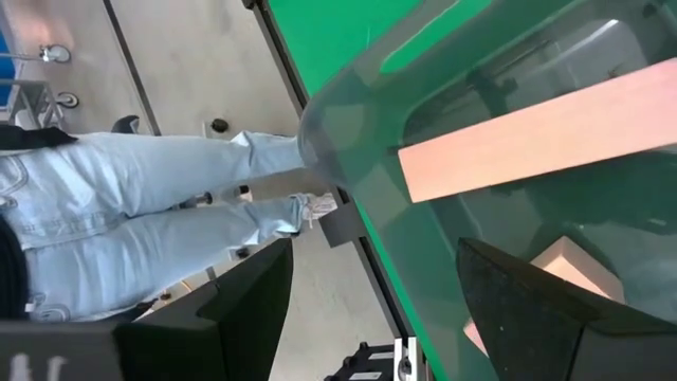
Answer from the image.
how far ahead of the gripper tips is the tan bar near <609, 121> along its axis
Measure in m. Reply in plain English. The approach-axis offset between the TCP and the tan bar near <609, 121> is 0.040 m.
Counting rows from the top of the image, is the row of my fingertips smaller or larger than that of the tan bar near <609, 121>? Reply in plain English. The row number is larger for the fingertips.
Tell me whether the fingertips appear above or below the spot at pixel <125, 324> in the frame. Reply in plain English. In the frame, the fingertips are above the spot at pixel <125, 324>.
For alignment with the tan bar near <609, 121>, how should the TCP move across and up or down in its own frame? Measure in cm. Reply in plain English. To line the gripper up with the tan bar near <609, 121> in its own frame, it should move 9.5 cm right and 3.5 cm up.
